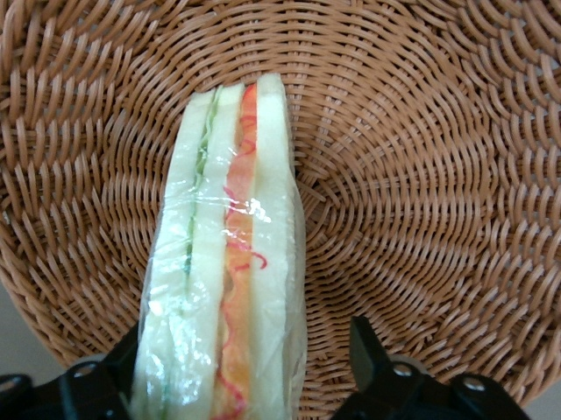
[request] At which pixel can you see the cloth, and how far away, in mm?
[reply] not found
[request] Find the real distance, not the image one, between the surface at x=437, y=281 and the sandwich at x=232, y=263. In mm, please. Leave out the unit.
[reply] 139
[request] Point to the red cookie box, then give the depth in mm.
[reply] not in view
